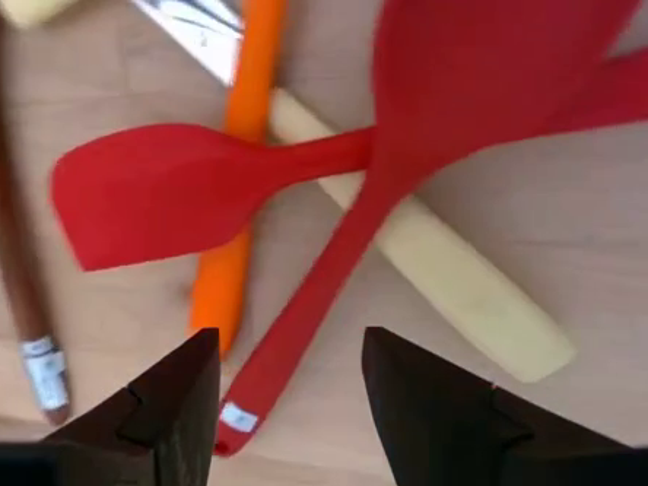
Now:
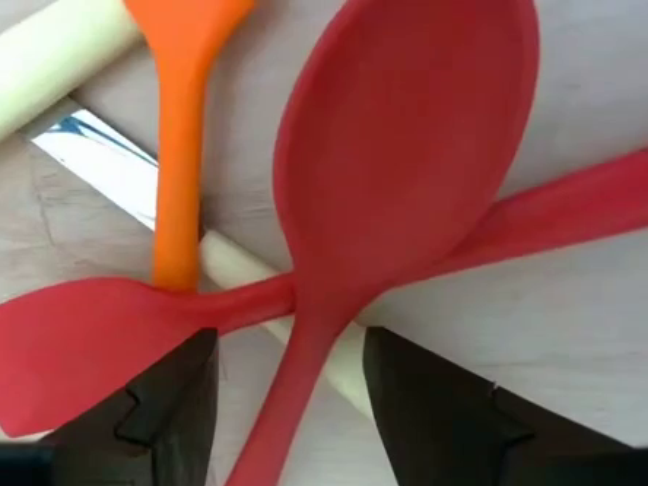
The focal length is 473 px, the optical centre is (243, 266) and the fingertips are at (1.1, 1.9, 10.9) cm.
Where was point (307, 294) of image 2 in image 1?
[382, 153]
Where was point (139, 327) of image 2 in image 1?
[211, 174]
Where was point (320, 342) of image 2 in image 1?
[383, 203]
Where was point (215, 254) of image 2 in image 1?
[282, 111]
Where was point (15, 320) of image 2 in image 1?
[96, 160]
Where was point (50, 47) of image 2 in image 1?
out of view
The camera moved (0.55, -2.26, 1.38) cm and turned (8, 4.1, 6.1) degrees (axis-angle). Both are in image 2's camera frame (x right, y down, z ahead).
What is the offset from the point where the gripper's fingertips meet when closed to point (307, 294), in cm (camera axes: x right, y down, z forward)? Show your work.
In image 1: (382, 153)
Lens distortion: small
Corrected for the turn = (382, 153) rotated by (-8, -4.1, -6.1) degrees = (334, 211)
Parallax in y = 211 - 294 = -83 px
Pixels from centre = 211 - 266 = -55 px
Depth = (focal length · move down - pixels from centre · move ahead) / parallax = (473 · (-2.26) - (-55) · 1.38) / (-83) = (-1068.98 - (-75.9)) / (-83) = -993.08 / (-83) = 12.0 cm
Right of the camera = (x - centre x) · depth / focal length = (307 - 243) · 12.0 / 473 = 1.6 cm
Down from the camera = (y - centre y) · depth / focal length = (294 - 266) · 12.0 / 473 = 0.7 cm
Offset = (right, down, depth) - fingertips = (1.6, 0.7, 12.0) - (1.1, 1.9, 10.9) = (0.5, -1.2, 1.1) cm
Between the fingers? maybe
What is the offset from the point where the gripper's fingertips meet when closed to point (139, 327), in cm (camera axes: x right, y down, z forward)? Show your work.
In image 1: (211, 174)
Lens distortion: small
Corrected for the turn = (211, 174) rotated by (-8, -4.1, -6.1) degrees = (172, 246)
Parallax in y = 246 - 327 = -81 px
Pixels from centre = 246 - 266 = -20 px
Depth = (focal length · move down - pixels from centre · move ahead) / parallax = (473 · (-2.26) - (-20) · 1.38) / (-81) = (-1068.98 - (-27.6)) / (-81) = -1041.38 / (-81) = 12.9 cm
Right of the camera = (x - centre x) · depth / focal length = (139 - 243) · 12.9 / 473 = -2.8 cm
Down from the camera = (y - centre y) · depth / focal length = (327 - 266) · 12.9 / 473 = 1.7 cm
Offset = (right, down, depth) - fingertips = (-2.8, 1.7, 12.9) - (1.1, 1.9, 10.9) = (-3.9, -0.2, 2.0) cm
Between the fingers? no
